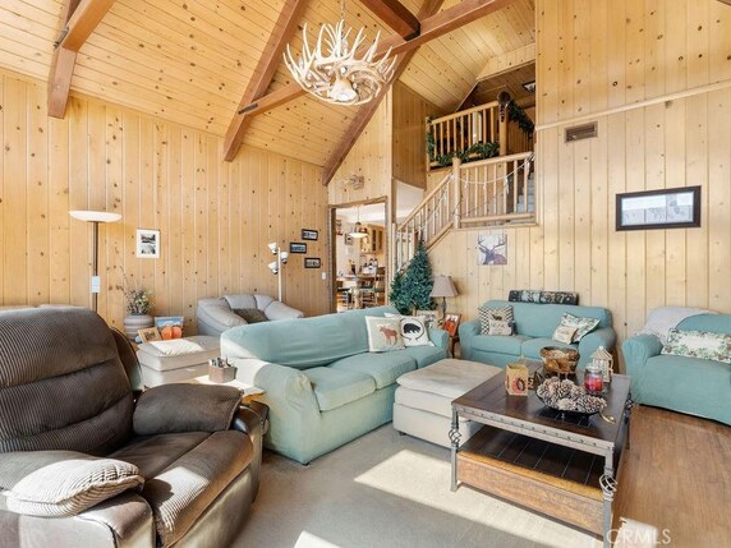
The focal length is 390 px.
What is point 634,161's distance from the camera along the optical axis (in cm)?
446

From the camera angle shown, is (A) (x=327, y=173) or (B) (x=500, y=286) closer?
(B) (x=500, y=286)

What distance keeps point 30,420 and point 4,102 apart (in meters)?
4.04

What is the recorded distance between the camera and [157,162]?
5.13 metres

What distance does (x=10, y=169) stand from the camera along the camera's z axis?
4024 mm

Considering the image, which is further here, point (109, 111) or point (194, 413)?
point (109, 111)

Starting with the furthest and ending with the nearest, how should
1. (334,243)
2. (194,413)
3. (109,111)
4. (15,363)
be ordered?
(334,243) > (109,111) > (194,413) > (15,363)

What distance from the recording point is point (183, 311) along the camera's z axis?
5.34m

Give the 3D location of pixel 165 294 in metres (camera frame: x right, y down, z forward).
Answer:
(-2.62, 0.27, 5.16)

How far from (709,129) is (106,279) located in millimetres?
6880

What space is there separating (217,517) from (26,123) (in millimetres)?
4636

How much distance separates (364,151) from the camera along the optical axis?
695 cm

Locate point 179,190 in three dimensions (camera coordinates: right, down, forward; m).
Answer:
(-2.53, -1.13, 5.34)

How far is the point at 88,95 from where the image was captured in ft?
14.7

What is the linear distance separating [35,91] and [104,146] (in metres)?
0.76

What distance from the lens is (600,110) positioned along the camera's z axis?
469 cm

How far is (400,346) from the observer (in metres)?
3.67

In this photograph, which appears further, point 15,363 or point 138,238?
point 138,238

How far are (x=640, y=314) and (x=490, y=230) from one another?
2087 mm

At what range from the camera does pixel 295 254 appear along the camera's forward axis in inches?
270

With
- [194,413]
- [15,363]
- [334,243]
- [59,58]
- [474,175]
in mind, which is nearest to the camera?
[15,363]

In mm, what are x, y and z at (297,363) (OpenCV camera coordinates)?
(-535, 701, 3062)

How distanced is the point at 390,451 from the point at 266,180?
4.97 metres
